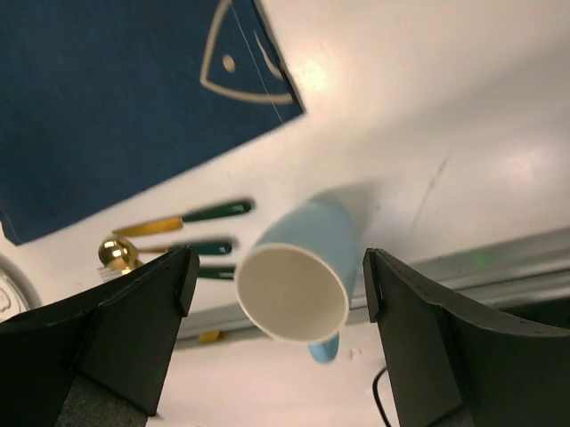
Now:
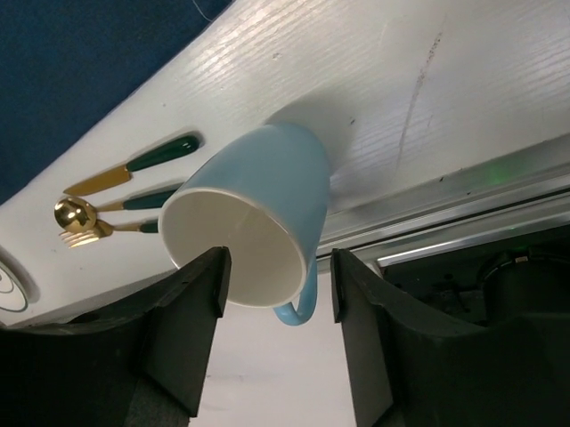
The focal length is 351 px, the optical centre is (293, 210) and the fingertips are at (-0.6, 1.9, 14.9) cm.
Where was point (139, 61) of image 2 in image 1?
[219, 141]
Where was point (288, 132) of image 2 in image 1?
[329, 209]
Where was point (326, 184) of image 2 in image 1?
[356, 253]
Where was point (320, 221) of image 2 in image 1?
[356, 279]
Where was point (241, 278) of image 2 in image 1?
[284, 317]
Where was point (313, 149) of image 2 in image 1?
[348, 225]
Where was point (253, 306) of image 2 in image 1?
[291, 340]
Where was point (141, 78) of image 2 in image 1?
[216, 153]
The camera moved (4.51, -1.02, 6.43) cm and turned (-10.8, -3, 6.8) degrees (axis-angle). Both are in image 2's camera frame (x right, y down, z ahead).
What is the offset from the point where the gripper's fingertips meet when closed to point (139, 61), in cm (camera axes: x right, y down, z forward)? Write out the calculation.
Match in image 1: (219, 141)
Lens distortion: small
With the camera's turn undone = (219, 141) rotated by (10.8, 3, -6.8) degrees = (223, 79)
Shift in x = 223 - 139 = 84 px
Pixels from centre = 223 - 293 = -70 px
Depth = (focal length * move right - pixels from centre * move ahead) / shift = (351 * 4.51 - (-70) * 6.43) / 84 = (1583.01 - (-450.1)) / 84 = 2033.11 / 84 = 24.2 cm
Right of the camera ≈ -10.7 cm
Down from the camera ≈ -10.4 cm
Offset = (right, down, depth) - fingertips = (-10.7, -10.4, 24.2) - (-0.6, 1.9, 14.9) = (-10.1, -12.3, 9.3) cm
If I closed now, would that point be between the fingertips? no
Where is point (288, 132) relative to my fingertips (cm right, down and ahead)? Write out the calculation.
Match in image 1: (329, 209)
Lens distortion: small
With the camera's turn undone = (329, 209) rotated by (10.8, 3, -6.8) degrees = (344, 136)
Shift in x = 344 - 288 = 56 px
Pixels from centre = 344 - 293 = 51 px
Depth = (focal length * move right - pixels from centre * move ahead) / shift = (351 * 4.51 - 51 * 6.43) / 56 = (1583.01 - 327.93) / 56 = 1255.08 / 56 = 22.4 cm
Right of the camera = (x - centre x) * depth / focal length = (288 - 293) * 22.4 / 351 = -0.3 cm
Down from the camera = (y - centre y) * depth / focal length = (132 - 210) * 22.4 / 351 = -5.0 cm
Offset = (right, down, depth) - fingertips = (-0.3, -5.0, 22.4) - (-0.6, 1.9, 14.9) = (0.3, -6.9, 7.5) cm
If I closed now, would that point be between the fingertips? no
